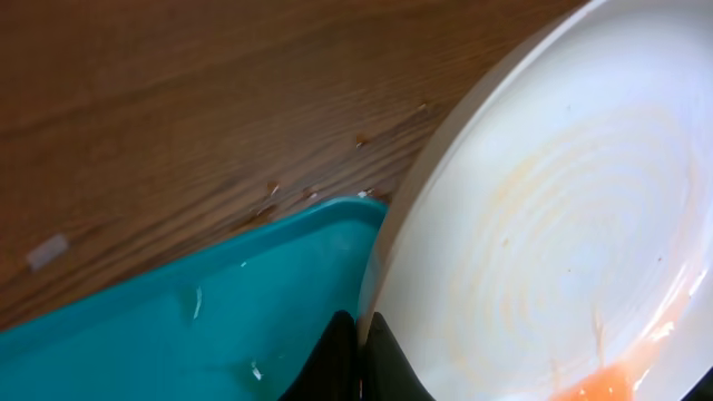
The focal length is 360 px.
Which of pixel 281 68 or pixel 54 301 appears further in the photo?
pixel 281 68

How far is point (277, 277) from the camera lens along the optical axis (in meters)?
0.257

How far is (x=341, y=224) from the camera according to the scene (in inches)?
10.59

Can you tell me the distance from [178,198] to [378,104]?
0.563ft

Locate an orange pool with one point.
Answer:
[618, 373]

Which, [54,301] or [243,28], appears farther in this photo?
[243,28]

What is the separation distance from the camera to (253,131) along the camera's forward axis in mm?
283

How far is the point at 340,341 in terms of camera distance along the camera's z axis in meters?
0.075

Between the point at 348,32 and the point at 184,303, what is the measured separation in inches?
9.90

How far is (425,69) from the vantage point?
0.312m

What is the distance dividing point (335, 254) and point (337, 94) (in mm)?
131

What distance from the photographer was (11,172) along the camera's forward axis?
0.258 metres

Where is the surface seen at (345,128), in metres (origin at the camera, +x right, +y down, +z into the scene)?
(-0.010, -0.059, 0.292)

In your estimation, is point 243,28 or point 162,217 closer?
point 162,217

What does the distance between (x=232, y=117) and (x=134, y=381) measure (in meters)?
0.196

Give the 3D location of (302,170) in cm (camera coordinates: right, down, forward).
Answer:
(-4.3, -2.4, 28.0)

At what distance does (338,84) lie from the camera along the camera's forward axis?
0.300 metres

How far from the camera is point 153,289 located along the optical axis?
24.2cm
